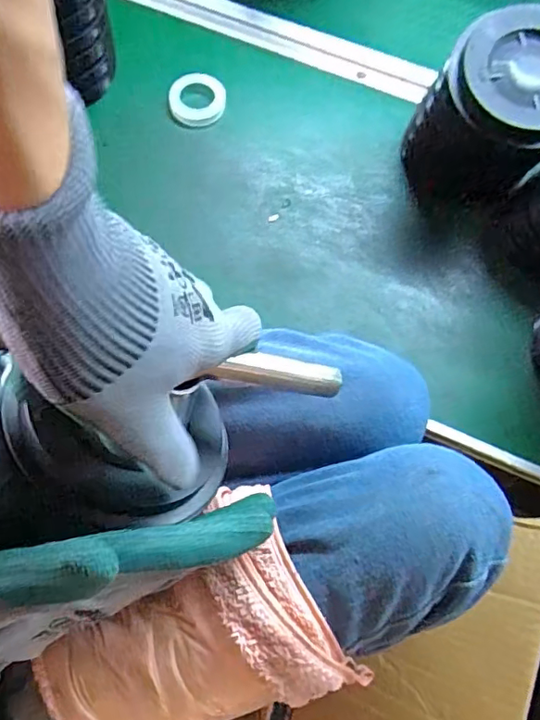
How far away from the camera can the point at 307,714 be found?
1.617 feet

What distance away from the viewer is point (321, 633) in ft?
0.989

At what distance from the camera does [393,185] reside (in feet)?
1.915

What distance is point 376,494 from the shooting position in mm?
322

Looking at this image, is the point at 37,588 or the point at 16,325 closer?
the point at 16,325

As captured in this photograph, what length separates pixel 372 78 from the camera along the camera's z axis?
641 mm

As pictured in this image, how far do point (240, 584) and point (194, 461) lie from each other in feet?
0.344

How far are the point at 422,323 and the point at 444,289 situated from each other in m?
0.043

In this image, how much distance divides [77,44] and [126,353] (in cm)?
49.4

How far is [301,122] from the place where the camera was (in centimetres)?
60.1

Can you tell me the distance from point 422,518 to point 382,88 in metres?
0.510

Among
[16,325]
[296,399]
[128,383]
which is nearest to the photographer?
[16,325]

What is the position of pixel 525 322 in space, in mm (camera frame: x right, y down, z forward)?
(239, -32, 544)

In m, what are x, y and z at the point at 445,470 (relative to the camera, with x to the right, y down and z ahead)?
(0.103, 0.066, 0.326)

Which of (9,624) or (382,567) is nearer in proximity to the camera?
(9,624)

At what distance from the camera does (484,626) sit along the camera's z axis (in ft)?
1.461

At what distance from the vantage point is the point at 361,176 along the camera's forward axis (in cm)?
58.1

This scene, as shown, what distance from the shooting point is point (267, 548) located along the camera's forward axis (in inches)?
12.11

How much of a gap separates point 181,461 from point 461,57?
17.22 inches

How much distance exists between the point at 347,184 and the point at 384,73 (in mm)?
156

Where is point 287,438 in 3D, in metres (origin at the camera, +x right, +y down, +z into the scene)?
(0.012, 0.057, 0.385)

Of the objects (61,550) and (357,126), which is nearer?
(61,550)

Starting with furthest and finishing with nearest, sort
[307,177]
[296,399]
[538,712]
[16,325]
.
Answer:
[538,712]
[307,177]
[296,399]
[16,325]
